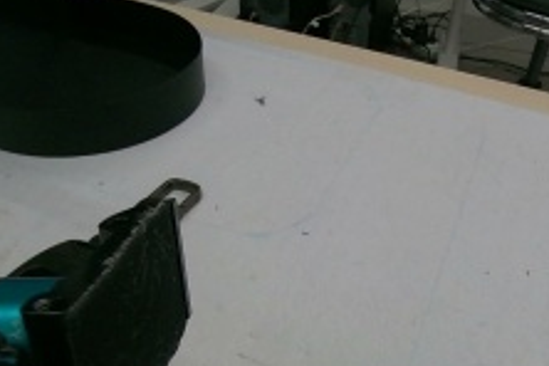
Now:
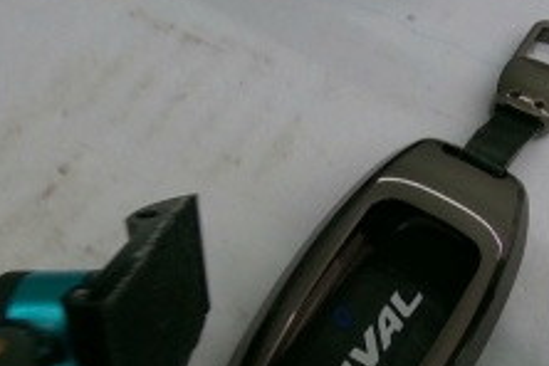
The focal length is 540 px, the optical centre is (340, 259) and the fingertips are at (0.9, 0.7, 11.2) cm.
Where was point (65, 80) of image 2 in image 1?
out of view
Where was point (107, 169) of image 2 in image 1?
out of view
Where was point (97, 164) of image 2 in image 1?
out of view
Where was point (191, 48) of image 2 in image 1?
out of view
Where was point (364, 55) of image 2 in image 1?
[67, 205]
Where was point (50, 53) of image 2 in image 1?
out of view
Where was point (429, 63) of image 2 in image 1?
[104, 206]
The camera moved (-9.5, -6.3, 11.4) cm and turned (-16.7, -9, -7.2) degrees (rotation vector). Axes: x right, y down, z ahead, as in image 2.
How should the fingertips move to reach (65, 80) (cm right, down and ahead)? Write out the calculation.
Same point in image 1: out of view, so can't triangulate
Estimated depth ≈ 15.1 cm
Right of the camera = (x − centre x) × depth / focal length = (65 − 340) × 15.1 / 540 = -7.7 cm
Down from the camera = (y − centre y) × depth / focal length = (80 − 259) × 15.1 / 540 = -5.0 cm
Offset = (right, down, depth) − fingertips = (-7.7, -5.0, 15.1) − (0.9, 0.7, 11.2) = (-8.6, -5.7, 3.9) cm
Is that point where the fingertips would close? no
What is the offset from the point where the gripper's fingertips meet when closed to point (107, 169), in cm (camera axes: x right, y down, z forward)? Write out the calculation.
Same point in image 1: out of view, so can't triangulate
Estimated depth ≈ 13.7 cm
Right of the camera = (x − centre x) × depth / focal length = (107 − 340) × 13.7 / 540 = -5.9 cm
Down from the camera = (y − centre y) × depth / focal length = (169 − 259) × 13.7 / 540 = -2.3 cm
Offset = (right, down, depth) − fingertips = (-5.9, -2.3, 13.7) − (0.9, 0.7, 11.2) = (-6.8, -3.0, 2.5) cm
Is that point where the fingertips would close? no
